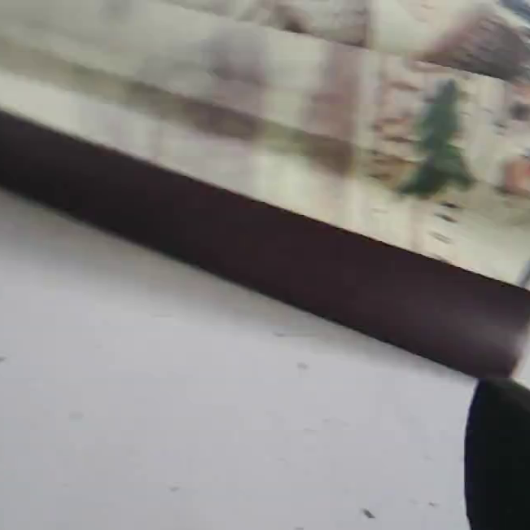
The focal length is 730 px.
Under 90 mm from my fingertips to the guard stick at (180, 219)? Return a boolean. true
